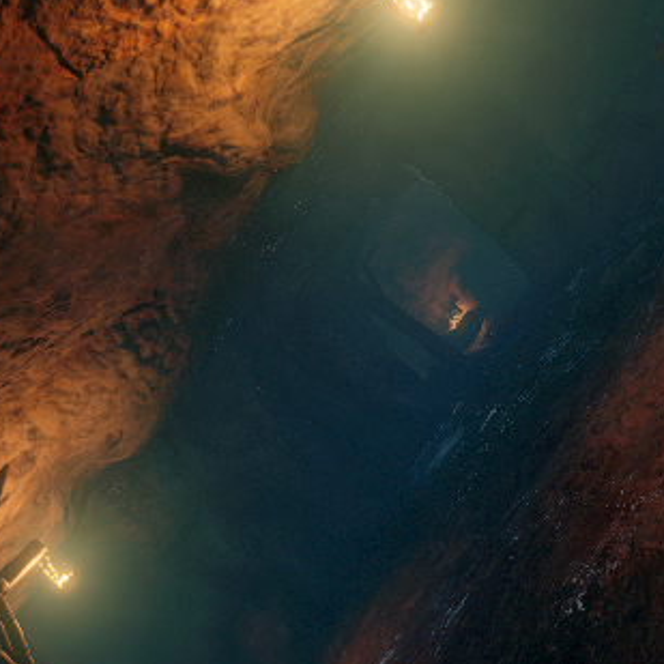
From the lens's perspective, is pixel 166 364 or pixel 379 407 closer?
pixel 166 364

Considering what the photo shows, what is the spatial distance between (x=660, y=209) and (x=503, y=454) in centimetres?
534

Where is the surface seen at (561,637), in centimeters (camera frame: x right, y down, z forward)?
(162, 215, 496)

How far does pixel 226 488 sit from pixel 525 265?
7869mm

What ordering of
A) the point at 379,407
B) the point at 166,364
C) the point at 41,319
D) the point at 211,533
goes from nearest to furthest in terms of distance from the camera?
the point at 41,319 → the point at 166,364 → the point at 211,533 → the point at 379,407

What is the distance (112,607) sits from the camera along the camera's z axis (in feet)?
44.9

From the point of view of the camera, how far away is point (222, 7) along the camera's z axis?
558 centimetres

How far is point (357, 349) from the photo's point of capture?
18.4 meters

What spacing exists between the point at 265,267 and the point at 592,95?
23.4 ft

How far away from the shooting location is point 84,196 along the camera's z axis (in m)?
6.21

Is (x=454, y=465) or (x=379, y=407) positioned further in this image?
(x=379, y=407)

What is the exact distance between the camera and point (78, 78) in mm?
5160

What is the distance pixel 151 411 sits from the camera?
10780 millimetres

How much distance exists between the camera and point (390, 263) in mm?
24701

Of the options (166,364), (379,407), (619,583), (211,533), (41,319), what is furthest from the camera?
(379,407)

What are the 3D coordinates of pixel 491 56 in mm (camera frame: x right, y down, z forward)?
(2969, -5180, 12923)

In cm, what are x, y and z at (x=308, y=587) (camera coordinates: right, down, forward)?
(-48, 490, 1330)

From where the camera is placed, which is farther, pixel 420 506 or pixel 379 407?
pixel 379 407

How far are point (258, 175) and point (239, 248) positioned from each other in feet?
6.74

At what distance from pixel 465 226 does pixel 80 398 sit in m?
17.1

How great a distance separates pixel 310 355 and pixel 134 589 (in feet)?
21.6

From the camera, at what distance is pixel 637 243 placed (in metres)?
10.9

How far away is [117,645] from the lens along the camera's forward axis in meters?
14.0
